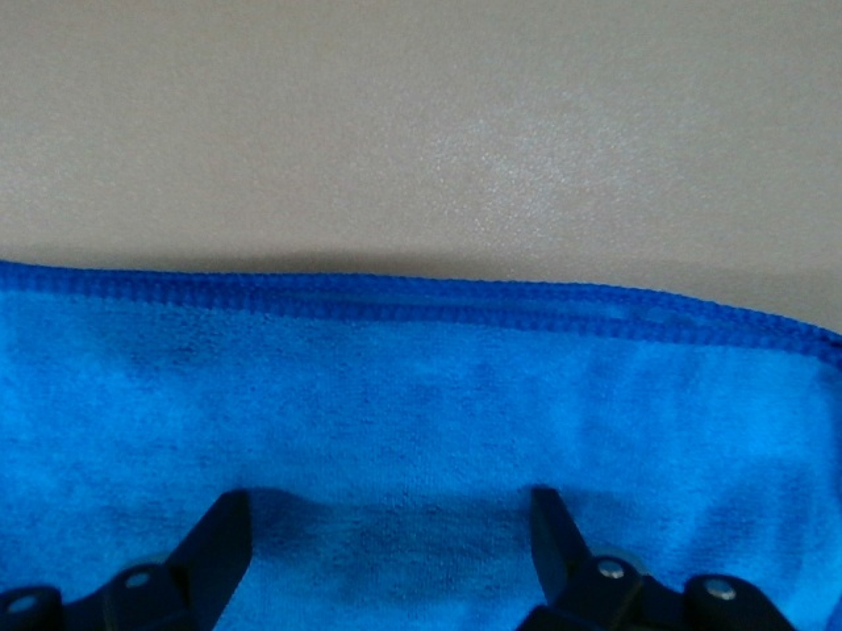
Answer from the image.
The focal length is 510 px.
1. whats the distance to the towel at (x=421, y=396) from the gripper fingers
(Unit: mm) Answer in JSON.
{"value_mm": 44}
